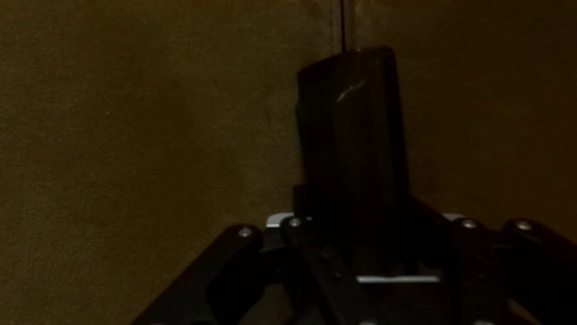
camera range to the spot at (197, 178): 0.156 m
camera range to the remote near (356, 127): 0.135 m
camera range to the spot at (209, 263): 0.101 m
camera range to the spot at (277, 106): 0.158 m
